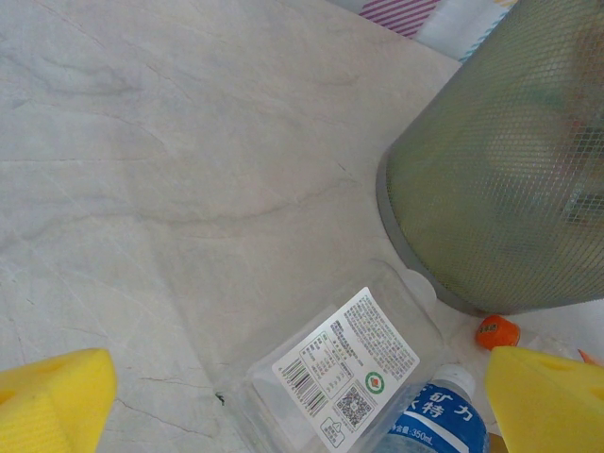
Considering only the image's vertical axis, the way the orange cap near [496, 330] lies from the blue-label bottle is up.
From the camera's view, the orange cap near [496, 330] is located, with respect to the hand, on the right.
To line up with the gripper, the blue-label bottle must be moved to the left in this image.
